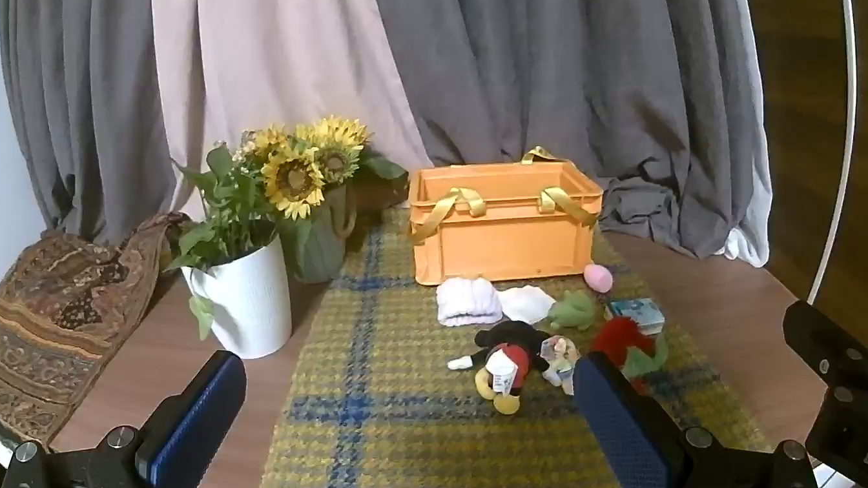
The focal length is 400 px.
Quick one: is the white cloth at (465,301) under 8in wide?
yes
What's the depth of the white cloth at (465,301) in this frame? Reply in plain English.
The camera is separated from the white cloth at (465,301) by 19.9in.
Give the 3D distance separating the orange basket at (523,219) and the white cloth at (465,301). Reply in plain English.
Measured point to point, the orange basket at (523,219) and the white cloth at (465,301) are 6.1in apart.
